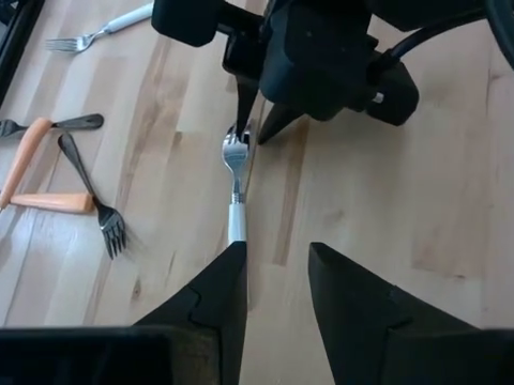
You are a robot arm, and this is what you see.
Would a small leftward shift of the gripper, as seen by the wrist camera, take it away from or toward the black fork at x=93, y=198?
Toward.
If this photo were cut into a left photo and a right photo, which one, left or right, would the black fork at x=93, y=198 mostly be missing from?
Right.
